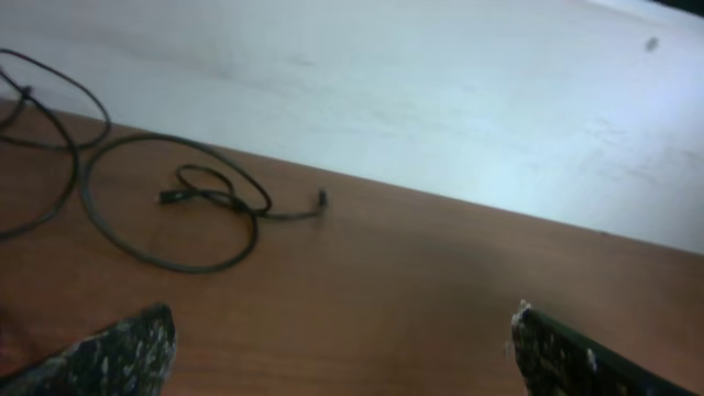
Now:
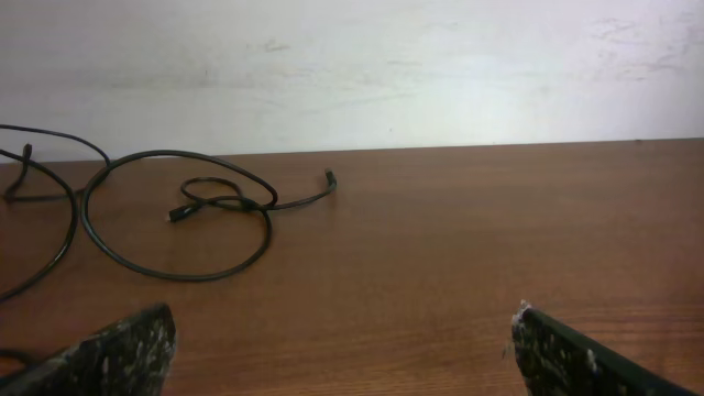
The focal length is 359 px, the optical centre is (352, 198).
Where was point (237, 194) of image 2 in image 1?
[229, 191]
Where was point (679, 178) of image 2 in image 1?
[631, 277]
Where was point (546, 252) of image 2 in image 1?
[505, 319]
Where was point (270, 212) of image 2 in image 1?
[258, 218]
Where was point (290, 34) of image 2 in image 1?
[320, 54]
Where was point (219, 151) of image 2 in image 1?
[218, 141]
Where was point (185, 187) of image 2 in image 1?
[180, 171]
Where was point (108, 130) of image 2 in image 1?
[115, 93]
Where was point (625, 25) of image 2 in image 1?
[616, 130]
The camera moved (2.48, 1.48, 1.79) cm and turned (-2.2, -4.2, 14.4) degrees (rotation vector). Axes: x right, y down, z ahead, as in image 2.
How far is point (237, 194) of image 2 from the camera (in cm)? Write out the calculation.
Match in image 1: (229, 191)
Lens distortion: small
Without the rotation = (229, 191) rotated by (2.2, 4.2, -14.4) degrees = (258, 205)
Shift in x = 258 - 237 = 21 px
Pixels from centre = 258 - 352 = -94 px
Depth = (focal length * move right - pixels from centre * move ahead) / shift = (359 * 2.48 - (-94) * 1.79) / 21 = (890.32 - (-168.26)) / 21 = 1058.58 / 21 = 50.4 cm
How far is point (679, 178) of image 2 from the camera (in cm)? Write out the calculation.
Match in image 1: (631, 277)
Lens distortion: small
Without the rotation = (631, 277) rotated by (2.2, 4.2, -14.4) degrees = (685, 188)
Shift in y = 188 - 178 = 10 px
Pixels from centre = 188 - 198 = -10 px
Depth = (focal length * move down - pixels from centre * move ahead) / shift = (359 * 1.48 - (-10) * 1.79) / 10 = (531.32 - (-17.9)) / 10 = 549.22 / 10 = 54.9 cm
